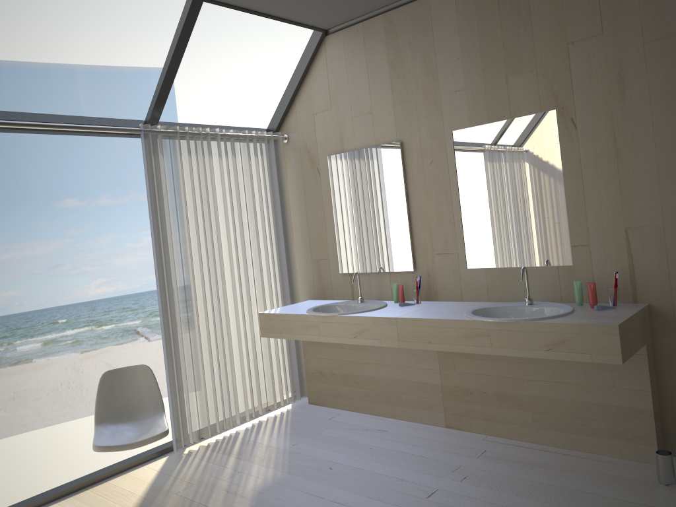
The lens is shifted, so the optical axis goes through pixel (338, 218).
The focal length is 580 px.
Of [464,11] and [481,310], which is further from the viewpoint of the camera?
[464,11]

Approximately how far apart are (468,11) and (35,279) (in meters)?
11.8

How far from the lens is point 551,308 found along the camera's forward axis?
3097 mm

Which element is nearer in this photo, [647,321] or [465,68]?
[647,321]

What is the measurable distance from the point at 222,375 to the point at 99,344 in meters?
10.3

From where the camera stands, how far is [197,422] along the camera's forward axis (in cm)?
379

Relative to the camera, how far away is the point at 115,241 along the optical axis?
44.0 feet

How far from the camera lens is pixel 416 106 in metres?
3.81

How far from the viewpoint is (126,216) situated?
13.6 meters

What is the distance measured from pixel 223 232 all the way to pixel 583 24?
2.59 m

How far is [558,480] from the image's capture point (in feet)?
9.28

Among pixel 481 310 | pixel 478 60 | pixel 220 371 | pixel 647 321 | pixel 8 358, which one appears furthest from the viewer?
pixel 8 358

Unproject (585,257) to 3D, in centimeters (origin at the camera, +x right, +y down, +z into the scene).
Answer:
(134, 21, 316)

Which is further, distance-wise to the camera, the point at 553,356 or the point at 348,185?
the point at 348,185

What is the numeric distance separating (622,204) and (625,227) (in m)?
0.12

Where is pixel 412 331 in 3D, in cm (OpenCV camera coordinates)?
(42, 64, 330)

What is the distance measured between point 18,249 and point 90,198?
71.3 inches

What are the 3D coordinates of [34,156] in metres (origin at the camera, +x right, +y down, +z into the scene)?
(-6.56, -1.33, 12.63)

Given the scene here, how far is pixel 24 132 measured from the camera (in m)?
3.30

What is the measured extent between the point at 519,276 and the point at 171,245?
2164 mm

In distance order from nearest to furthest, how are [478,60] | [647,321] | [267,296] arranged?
[647,321]
[478,60]
[267,296]

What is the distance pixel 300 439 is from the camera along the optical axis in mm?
3726

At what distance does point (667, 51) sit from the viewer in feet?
9.34
